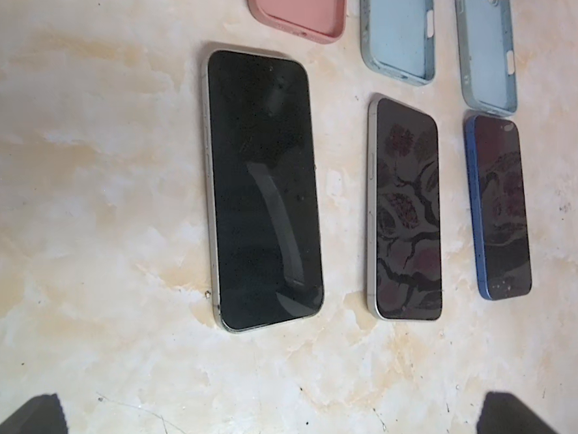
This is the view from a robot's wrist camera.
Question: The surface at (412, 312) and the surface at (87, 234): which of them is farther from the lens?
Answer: the surface at (412, 312)

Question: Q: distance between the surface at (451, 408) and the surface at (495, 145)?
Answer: 208 millimeters

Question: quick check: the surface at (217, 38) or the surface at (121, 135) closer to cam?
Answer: the surface at (121, 135)

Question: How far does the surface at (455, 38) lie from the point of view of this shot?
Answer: 390 millimeters

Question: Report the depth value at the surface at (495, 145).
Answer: 395 millimeters

